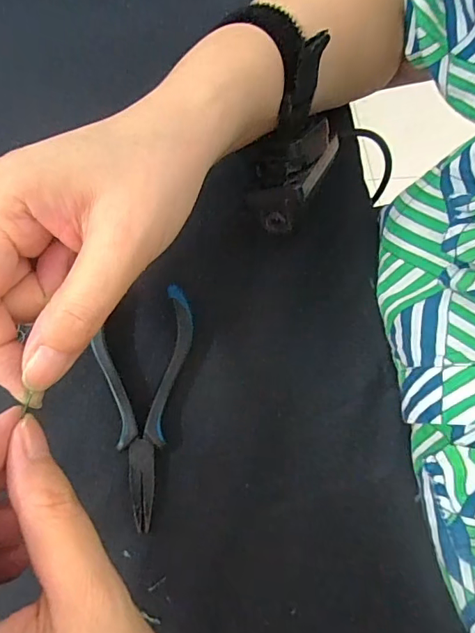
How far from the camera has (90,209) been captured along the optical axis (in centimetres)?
15.3

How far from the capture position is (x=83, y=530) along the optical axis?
13.7 centimetres

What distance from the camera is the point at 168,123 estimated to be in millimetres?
170

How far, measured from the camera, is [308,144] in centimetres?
24.4

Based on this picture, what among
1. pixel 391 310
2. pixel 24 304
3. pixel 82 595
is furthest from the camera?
pixel 391 310

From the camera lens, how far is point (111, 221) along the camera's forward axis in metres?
0.149

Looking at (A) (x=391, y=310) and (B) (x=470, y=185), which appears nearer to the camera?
(B) (x=470, y=185)

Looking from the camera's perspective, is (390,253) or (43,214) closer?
(43,214)

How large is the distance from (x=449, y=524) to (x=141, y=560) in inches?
5.32

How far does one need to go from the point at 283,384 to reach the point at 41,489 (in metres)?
0.156

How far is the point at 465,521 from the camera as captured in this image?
0.216 meters

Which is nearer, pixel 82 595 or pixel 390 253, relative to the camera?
pixel 82 595

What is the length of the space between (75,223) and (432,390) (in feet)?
0.562

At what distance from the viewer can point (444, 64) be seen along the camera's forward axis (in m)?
0.256

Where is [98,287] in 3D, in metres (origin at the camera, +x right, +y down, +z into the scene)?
(-0.047, -0.010, 0.149)

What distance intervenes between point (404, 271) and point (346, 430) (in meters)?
0.088

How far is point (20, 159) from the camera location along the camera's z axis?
14.1 centimetres

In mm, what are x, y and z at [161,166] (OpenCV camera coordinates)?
(-29, -55, 161)

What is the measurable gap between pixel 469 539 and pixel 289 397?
95 millimetres

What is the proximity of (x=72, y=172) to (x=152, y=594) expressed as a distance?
0.194 m

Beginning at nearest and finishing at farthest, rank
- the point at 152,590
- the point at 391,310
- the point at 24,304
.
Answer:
1. the point at 24,304
2. the point at 152,590
3. the point at 391,310

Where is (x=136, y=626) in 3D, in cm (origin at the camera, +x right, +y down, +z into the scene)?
(-3.0, 8.6, 13.3)

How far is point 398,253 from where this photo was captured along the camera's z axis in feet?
0.865
